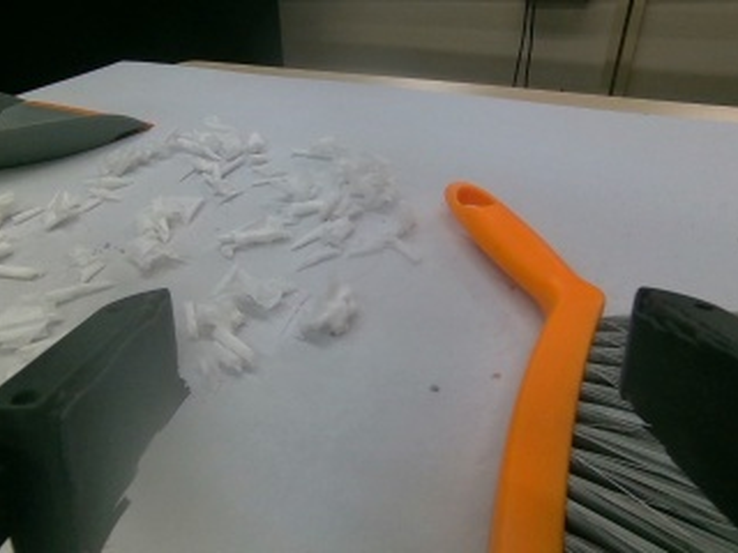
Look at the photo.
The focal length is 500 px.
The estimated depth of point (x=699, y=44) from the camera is 118.8 cm.
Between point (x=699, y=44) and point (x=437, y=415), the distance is 140.4 cm.
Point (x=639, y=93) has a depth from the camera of 130.4 cm.
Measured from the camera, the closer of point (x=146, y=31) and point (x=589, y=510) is point (x=589, y=510).
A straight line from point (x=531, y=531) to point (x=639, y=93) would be 145.6 cm long.
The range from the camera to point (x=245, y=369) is 17.9 cm.
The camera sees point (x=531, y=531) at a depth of 12.1 cm.
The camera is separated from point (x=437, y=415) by 16.0 cm.
